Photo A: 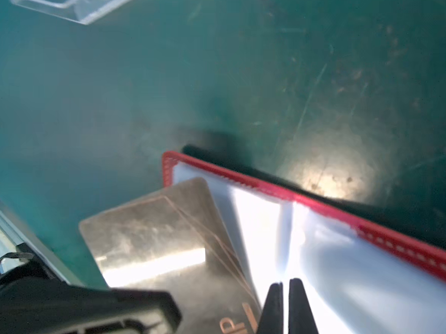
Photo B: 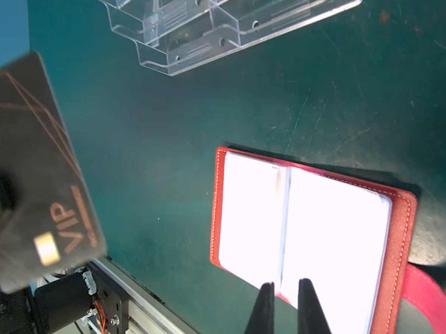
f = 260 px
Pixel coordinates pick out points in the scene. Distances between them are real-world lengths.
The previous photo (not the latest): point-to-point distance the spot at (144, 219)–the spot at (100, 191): 13.3 cm.
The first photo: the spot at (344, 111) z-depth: 7.9 cm.
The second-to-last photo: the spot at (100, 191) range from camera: 22.5 cm.
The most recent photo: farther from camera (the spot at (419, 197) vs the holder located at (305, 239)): The holder located at (305, 239).
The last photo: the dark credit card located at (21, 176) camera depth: 12.2 cm.
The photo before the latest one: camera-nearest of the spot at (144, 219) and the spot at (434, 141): The spot at (434, 141).
